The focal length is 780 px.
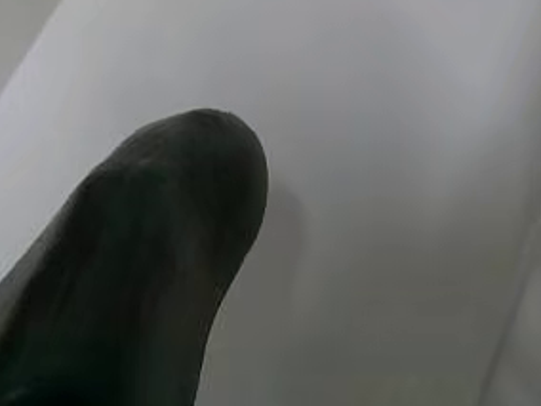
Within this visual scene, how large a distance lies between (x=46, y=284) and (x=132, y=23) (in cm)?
11.5

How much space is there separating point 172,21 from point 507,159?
8.2cm

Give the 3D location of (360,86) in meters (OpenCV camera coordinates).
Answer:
(0.016, -0.021, 0.139)

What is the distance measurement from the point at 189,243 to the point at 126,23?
0.10 meters

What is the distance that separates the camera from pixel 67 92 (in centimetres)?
17.0

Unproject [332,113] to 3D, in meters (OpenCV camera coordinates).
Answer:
(0.011, -0.016, 0.139)

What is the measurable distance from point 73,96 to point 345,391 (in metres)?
0.09

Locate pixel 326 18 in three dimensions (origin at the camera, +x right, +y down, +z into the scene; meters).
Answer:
(0.011, -0.036, 0.148)

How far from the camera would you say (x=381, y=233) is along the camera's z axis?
124 millimetres

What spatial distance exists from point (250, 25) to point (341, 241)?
60mm

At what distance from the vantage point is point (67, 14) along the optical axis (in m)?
0.18

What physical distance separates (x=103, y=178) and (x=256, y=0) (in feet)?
0.32

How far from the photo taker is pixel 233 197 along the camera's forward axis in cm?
9.1

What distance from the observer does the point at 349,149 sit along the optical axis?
134 mm

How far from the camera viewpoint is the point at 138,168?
7.9 cm

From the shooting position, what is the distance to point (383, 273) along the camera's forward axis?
120 millimetres

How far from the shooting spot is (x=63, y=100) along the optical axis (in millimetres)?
169

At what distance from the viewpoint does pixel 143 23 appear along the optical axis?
17.1 centimetres
